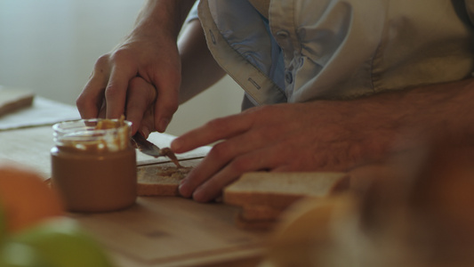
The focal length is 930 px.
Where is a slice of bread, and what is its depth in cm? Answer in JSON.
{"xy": [282, 188], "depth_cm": 81.1}
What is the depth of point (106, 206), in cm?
87.2
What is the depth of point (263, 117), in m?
0.962
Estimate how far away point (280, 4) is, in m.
1.072
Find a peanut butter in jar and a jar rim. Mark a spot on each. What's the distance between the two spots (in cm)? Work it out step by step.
Peanut butter in jar: at (94, 165), depth ≈ 86.5 cm
Jar rim: at (87, 125), depth ≈ 95.3 cm
Offset in the image plane ≈ 4.3 cm
Depth offset = 95.3 - 86.5 = 8.8 cm
Straight-line distance = sqrt(offset in the image plane^2 + depth offset^2) = sqrt(4.3^2 + 8.8^2) = 9.8 cm
